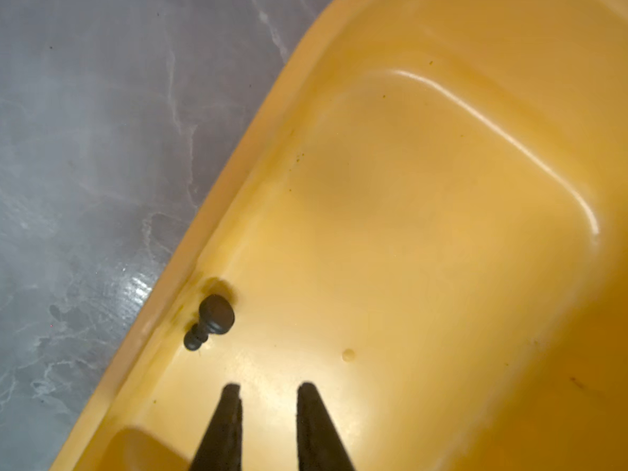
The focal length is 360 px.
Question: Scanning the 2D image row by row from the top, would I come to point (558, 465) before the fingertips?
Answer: Nope.

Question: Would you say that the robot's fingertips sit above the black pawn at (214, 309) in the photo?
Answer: Nope.

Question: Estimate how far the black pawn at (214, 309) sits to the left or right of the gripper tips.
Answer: Left 0.021 m.

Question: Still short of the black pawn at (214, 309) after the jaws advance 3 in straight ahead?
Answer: Nope.

